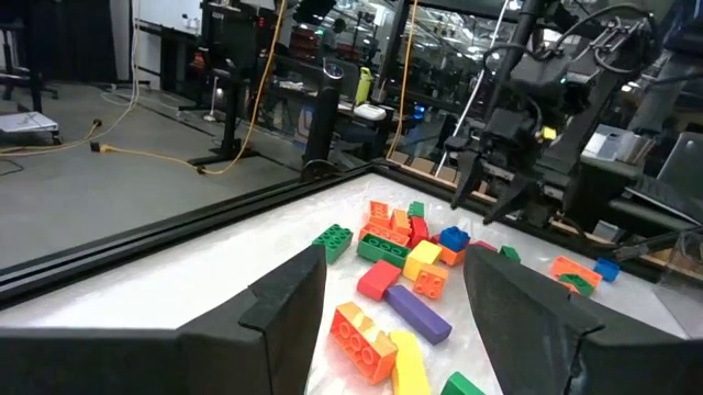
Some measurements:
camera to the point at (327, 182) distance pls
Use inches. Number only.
25.7

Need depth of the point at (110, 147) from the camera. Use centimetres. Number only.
269.8

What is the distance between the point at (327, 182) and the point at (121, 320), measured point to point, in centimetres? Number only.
41.3

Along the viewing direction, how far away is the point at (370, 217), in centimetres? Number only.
53.0

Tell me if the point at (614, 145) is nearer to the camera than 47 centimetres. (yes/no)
No

